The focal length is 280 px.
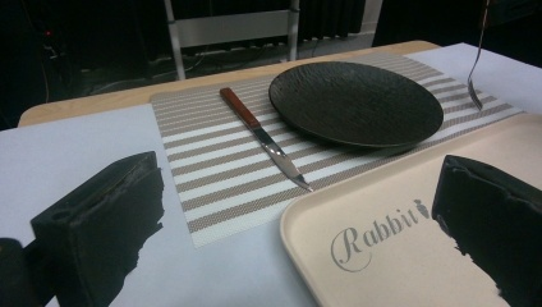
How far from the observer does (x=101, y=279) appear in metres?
0.062

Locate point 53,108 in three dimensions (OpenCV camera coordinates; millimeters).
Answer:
(-309, -65, 390)

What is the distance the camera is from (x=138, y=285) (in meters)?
0.182

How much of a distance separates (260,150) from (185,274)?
14.3cm

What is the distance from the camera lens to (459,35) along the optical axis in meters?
1.053

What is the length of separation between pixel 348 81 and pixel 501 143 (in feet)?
0.643

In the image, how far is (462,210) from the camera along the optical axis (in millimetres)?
78

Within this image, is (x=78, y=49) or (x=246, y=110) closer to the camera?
(x=246, y=110)

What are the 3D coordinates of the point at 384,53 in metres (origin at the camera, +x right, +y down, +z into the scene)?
(0.220, -0.196, 0.537)

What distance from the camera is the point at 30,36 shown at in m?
1.035

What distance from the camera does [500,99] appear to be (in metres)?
0.397

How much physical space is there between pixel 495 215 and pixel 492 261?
0.012m

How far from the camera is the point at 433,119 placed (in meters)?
0.310

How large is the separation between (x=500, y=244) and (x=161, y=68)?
217.1cm

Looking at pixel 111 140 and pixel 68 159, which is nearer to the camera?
pixel 68 159

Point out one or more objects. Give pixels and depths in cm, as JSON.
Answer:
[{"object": "knife", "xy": [265, 136], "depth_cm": 30.6}, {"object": "beige tray", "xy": [385, 256], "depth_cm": 20.0}]

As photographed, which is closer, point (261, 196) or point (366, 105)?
point (261, 196)

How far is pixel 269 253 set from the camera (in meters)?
0.203
